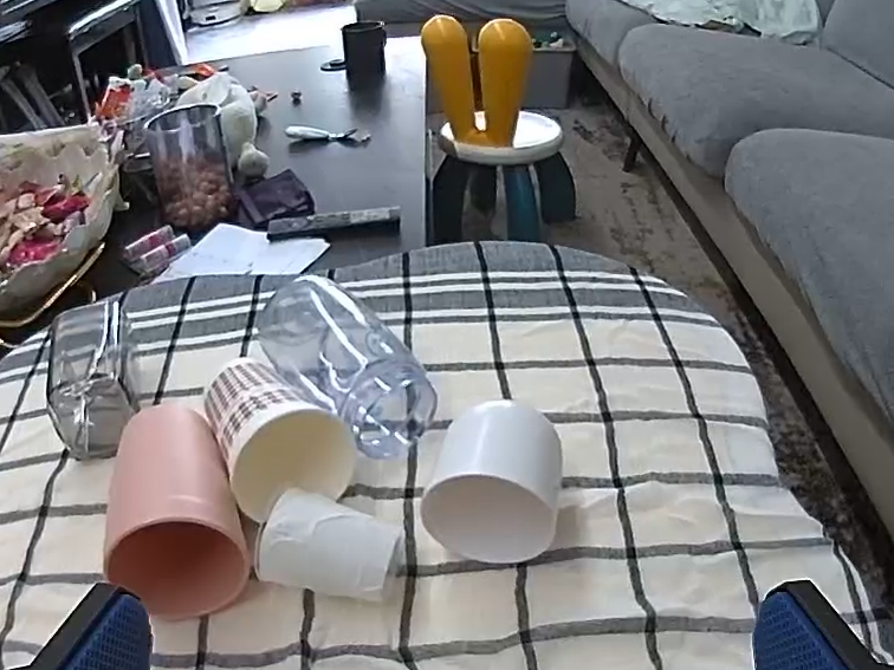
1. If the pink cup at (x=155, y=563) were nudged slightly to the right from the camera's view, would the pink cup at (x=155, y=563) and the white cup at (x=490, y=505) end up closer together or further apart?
Closer together.
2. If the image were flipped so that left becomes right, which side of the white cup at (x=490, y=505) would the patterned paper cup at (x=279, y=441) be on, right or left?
Right.
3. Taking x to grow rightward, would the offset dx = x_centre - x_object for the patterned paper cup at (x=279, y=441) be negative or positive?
Positive.
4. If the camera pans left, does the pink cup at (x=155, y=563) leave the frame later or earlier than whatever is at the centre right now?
Later.
